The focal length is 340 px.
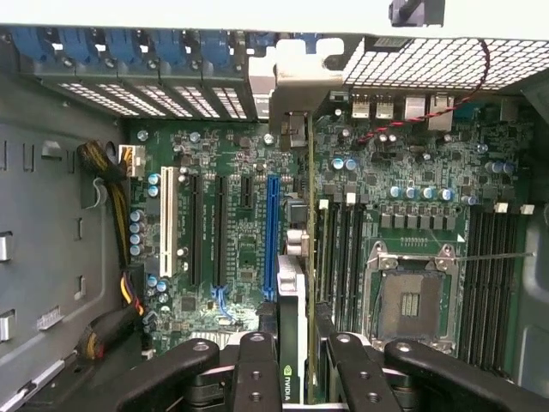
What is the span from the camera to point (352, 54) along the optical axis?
0.582 feet

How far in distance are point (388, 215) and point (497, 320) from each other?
0.425 feet

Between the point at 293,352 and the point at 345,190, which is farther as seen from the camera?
the point at 345,190

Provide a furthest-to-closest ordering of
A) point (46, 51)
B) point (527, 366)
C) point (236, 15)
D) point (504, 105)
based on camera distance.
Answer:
1. point (527, 366)
2. point (504, 105)
3. point (46, 51)
4. point (236, 15)

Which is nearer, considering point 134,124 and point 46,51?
point 46,51

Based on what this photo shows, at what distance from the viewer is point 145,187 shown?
0.890ft

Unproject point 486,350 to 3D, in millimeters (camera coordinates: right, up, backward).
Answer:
(176, -116, -276)

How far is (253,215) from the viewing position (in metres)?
0.27

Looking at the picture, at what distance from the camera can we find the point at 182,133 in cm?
26.8

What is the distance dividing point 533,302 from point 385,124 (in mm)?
184

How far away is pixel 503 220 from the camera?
0.881 ft

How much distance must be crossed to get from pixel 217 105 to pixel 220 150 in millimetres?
57

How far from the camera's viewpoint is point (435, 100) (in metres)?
0.23

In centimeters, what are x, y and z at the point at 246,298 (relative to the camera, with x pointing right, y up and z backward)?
(-2.2, -7.2, -27.7)

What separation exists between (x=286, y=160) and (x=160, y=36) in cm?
14.3

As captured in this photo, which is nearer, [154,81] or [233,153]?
[154,81]

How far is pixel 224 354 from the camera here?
10.5 cm

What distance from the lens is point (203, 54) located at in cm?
15.0

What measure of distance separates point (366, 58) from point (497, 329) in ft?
0.80

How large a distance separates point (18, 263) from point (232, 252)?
143 mm

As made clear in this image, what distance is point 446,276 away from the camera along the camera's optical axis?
0.28m

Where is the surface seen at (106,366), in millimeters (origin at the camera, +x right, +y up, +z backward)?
(-108, -100, -215)

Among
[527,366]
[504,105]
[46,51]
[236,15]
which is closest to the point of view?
[236,15]
